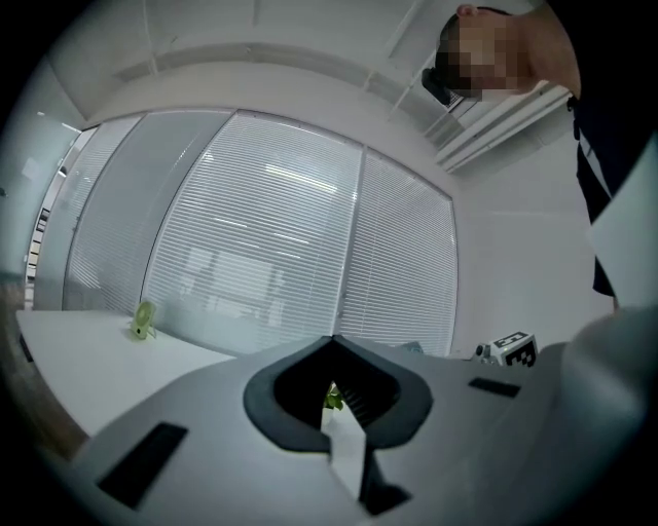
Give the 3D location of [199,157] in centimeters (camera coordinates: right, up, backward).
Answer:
(-79.2, 64.1, -66.9)

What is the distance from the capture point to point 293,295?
0.745 meters

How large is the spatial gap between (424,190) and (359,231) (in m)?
0.862

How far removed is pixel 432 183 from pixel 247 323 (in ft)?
5.938

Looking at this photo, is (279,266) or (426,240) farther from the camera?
(426,240)

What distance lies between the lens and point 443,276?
110.1cm

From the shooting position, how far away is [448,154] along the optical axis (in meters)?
1.245

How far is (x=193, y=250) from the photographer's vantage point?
619 mm

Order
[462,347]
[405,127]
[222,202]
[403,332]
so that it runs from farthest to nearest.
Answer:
[405,127], [462,347], [403,332], [222,202]

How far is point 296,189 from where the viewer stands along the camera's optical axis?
0.834 m

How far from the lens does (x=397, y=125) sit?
1274mm

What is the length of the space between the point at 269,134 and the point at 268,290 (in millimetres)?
1022

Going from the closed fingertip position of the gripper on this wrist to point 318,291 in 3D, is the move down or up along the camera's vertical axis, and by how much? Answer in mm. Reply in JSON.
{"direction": "down", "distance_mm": 95}

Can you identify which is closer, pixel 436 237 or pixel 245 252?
pixel 245 252

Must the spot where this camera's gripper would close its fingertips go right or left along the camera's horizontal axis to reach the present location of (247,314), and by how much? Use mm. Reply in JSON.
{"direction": "left", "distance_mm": 399}

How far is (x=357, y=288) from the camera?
85.6 cm

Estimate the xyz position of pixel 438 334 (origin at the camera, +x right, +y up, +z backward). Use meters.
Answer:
(0.849, -0.564, -1.003)

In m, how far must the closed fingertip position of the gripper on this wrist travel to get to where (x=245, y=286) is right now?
0.705

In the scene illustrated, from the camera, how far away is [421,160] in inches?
49.98

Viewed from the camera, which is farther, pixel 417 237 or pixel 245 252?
pixel 417 237

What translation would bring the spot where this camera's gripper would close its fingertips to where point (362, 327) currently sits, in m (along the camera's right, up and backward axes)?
(0.175, -0.313, -0.717)

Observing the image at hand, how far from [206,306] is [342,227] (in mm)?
829

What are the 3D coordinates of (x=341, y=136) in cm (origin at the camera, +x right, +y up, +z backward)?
(9.1, 97.1, -99.2)

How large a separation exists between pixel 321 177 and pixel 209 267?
81.0 centimetres

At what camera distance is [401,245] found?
1.003 metres

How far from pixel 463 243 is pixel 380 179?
105.6cm

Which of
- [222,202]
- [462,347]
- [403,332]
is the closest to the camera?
[222,202]
